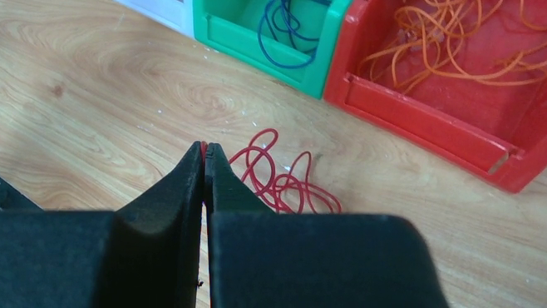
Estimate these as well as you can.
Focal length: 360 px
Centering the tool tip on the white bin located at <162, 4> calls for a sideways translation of 0.047 meters to the left.
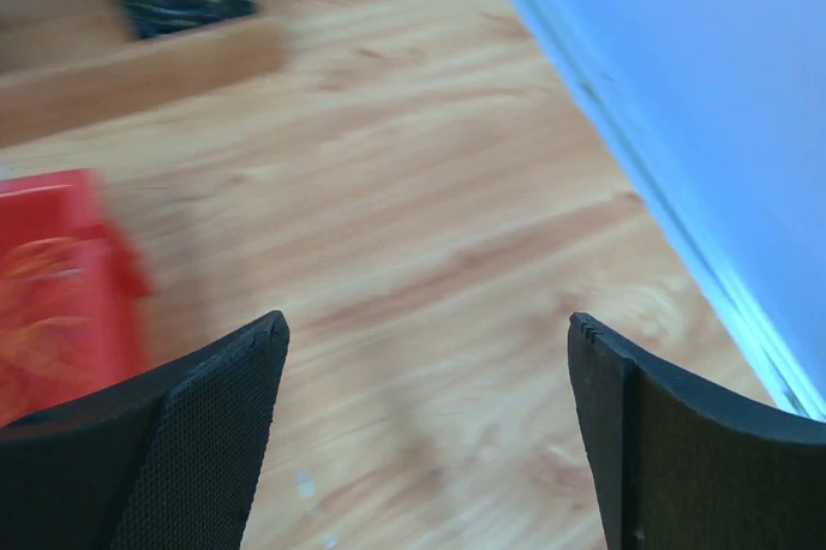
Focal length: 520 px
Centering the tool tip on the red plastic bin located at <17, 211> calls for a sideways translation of 0.193 meters to the left.
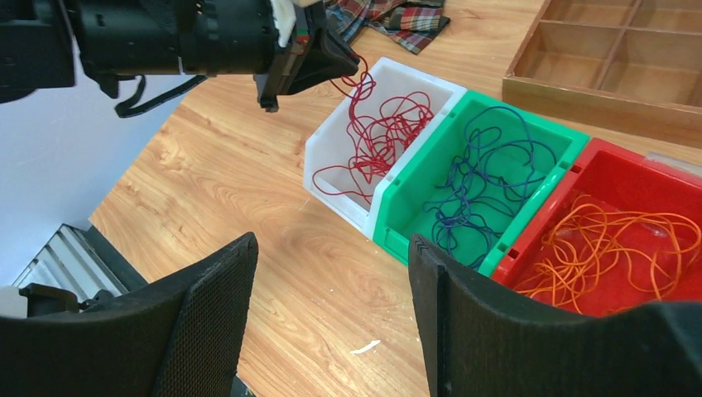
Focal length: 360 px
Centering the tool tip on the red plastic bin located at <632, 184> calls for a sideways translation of 0.243 meters to the right.
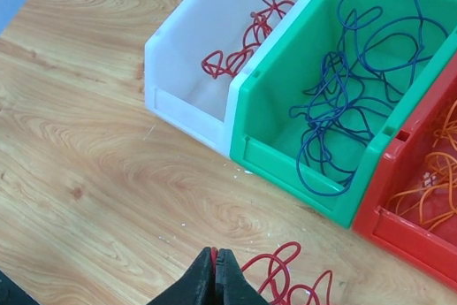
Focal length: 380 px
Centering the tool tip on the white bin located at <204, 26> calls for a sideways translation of 0.024 meters to the left.
